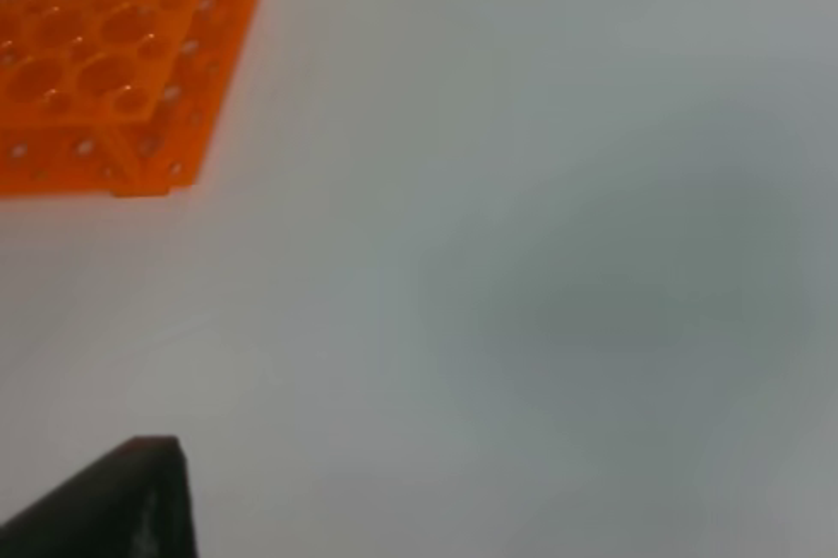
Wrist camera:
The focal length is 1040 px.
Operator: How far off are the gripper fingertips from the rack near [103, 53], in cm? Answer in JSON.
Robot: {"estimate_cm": 44.8}
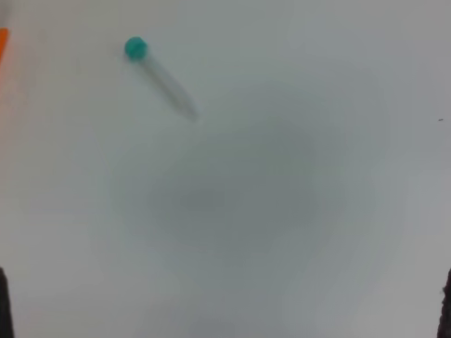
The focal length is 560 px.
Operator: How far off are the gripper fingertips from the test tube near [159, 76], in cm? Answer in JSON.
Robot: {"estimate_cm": 44.4}
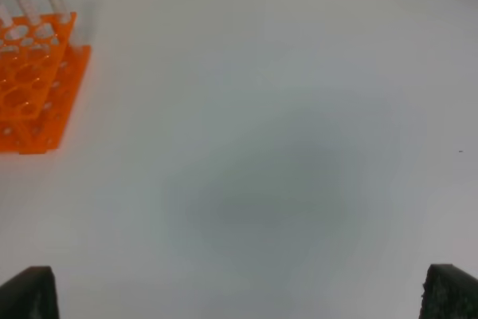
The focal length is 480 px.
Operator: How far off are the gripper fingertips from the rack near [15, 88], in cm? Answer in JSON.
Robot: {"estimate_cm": 44.5}
